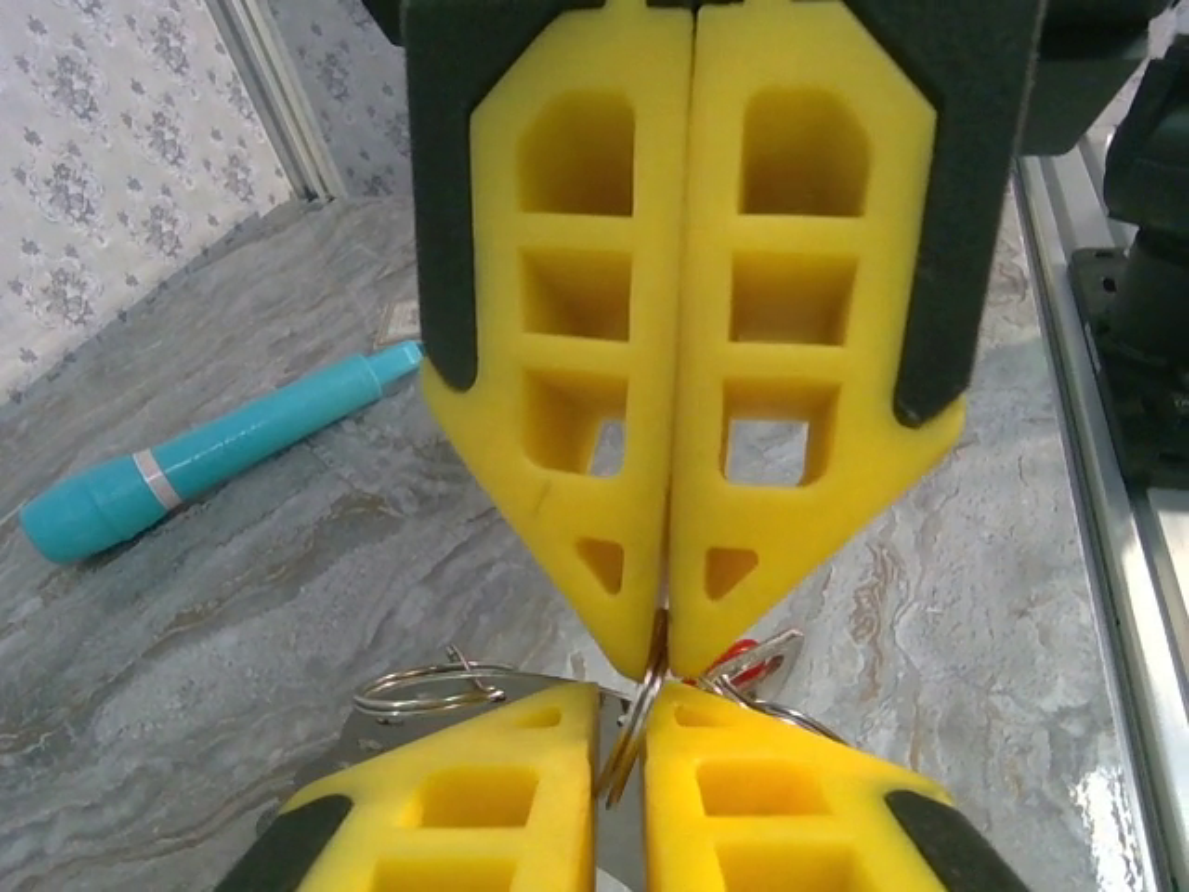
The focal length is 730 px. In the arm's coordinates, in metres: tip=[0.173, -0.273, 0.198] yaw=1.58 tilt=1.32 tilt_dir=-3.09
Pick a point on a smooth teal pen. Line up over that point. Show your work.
Smooth teal pen: pixel (108, 502)
Spot straight below the gripper: (613, 721)
Offset right in the picture ≈ -0.299 m
Offset up in the picture ≈ 0.227 m
Picture right, in the arm's axes = (cos(yaw), sin(yaw)) = (cos(1.58), sin(1.58)) = (-0.009, 1.000)
Picture up, in the arm's axes = (-sin(yaw), cos(yaw)) = (-1.000, -0.009)
Move = offset right × picture right + offset up × picture up = -0.299 × (-0.009, 1.000) + 0.227 × (-1.000, -0.009) = (-0.224, -0.301) m
New position = tip + move = (0.173, -0.273) + (-0.224, -0.301) = (-0.051, -0.574) m
Length of the move = √((-0.224)² + (-0.301)²) = 0.375 m
Lined up before moving (within 0.02 m)? 0.375 ≥ 0.02, so no
